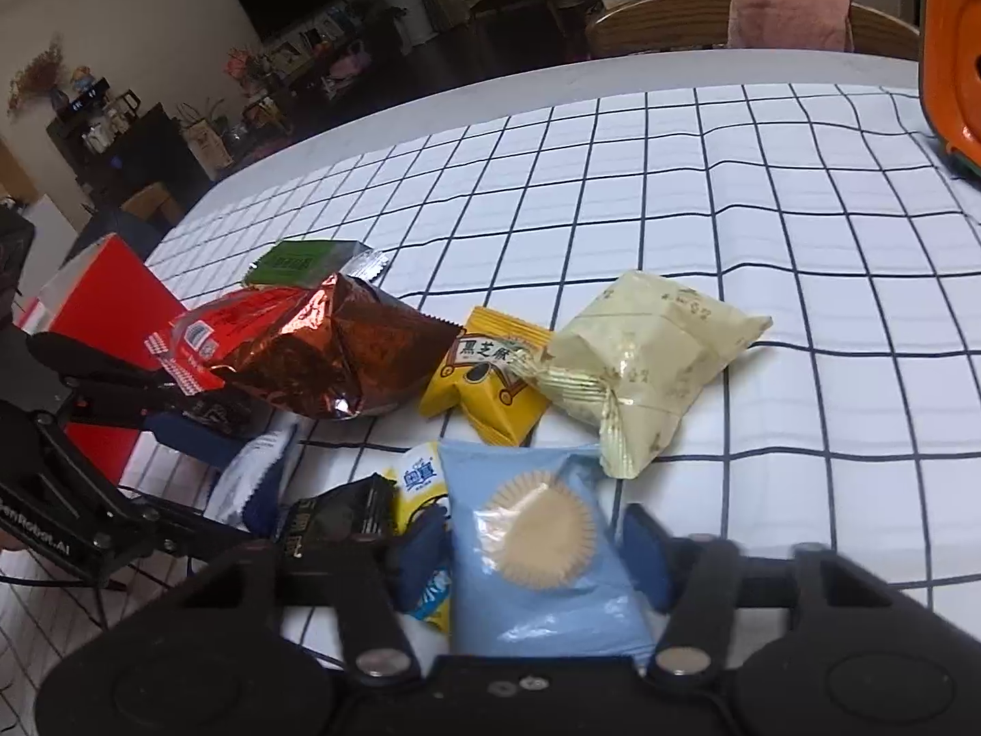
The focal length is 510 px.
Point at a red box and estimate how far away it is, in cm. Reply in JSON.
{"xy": [102, 314], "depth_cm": 26.0}
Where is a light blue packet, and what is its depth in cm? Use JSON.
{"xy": [546, 547], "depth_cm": 13.3}
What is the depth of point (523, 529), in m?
0.136
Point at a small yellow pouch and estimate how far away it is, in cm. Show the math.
Position in the image: (492, 377)
Opposite edges: (473, 428), (519, 319)
Span in the image = √((519 − 473)² + (428 − 319)²) = 118 px
Physical span ≈ 4.8 cm
Distance = focal length × physical span ÷ span in the image = 510 × 4.8 ÷ 118 = 20.7 cm
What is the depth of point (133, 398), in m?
0.190
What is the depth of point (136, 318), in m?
0.289
